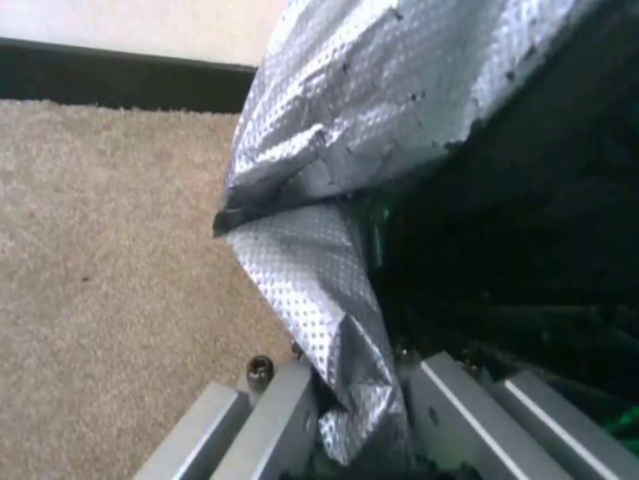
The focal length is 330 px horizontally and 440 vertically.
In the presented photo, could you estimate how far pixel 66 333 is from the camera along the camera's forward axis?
0.257 metres

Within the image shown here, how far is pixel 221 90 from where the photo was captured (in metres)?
0.436

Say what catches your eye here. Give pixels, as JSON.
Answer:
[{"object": "bag", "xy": [333, 119]}]
